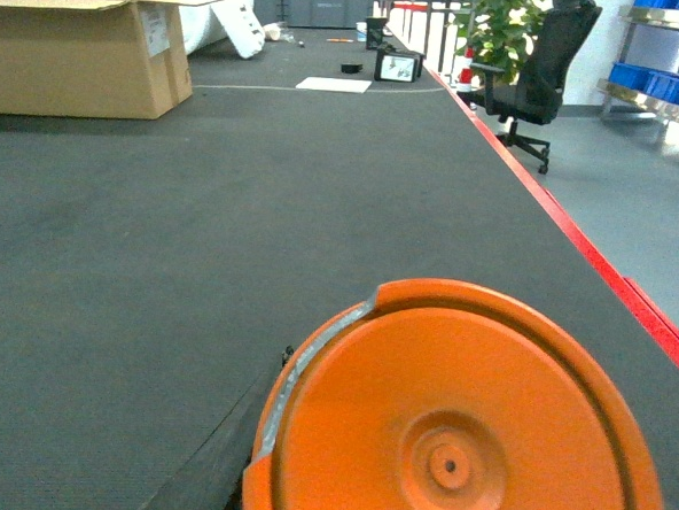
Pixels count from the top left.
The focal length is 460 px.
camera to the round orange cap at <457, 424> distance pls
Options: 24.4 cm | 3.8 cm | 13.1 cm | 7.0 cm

7.0 cm

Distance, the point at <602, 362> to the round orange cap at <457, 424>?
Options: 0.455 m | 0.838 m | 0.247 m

0.455 m

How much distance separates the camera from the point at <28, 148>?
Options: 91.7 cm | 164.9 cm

91.7 cm

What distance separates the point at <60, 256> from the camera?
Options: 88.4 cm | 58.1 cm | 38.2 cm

58.1 cm

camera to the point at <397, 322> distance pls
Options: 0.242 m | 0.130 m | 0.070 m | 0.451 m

0.070 m

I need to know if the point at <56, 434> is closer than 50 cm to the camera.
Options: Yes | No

Yes

